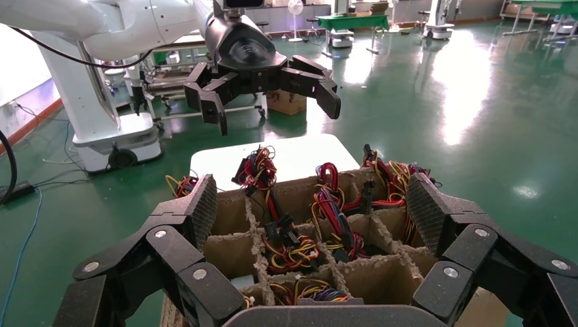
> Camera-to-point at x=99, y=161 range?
227 cm
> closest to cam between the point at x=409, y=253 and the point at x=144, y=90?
The point at x=409, y=253
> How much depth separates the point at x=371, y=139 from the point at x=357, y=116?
47 cm
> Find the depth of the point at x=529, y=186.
219 cm
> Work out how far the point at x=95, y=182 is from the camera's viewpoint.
229 cm
